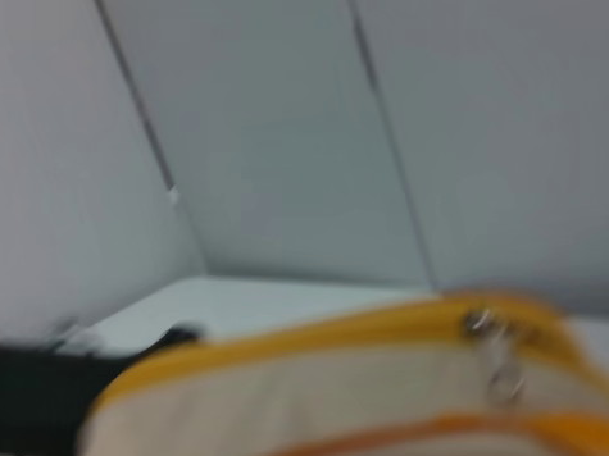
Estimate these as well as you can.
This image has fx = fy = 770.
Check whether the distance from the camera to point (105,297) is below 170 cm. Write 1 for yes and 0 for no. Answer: 1
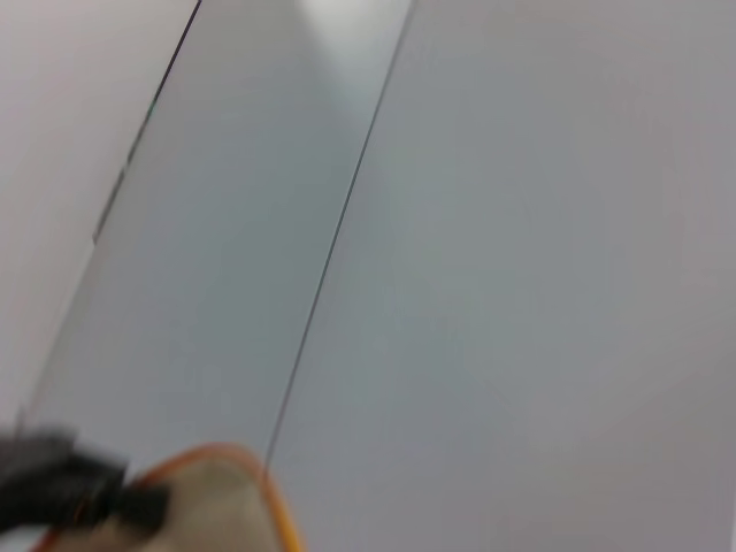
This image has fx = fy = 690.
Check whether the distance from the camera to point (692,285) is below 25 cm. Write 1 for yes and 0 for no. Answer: 0
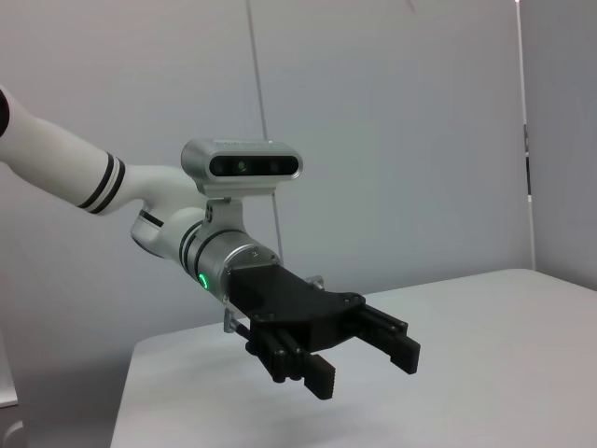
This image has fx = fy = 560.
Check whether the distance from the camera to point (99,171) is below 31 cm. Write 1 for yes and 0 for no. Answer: 0
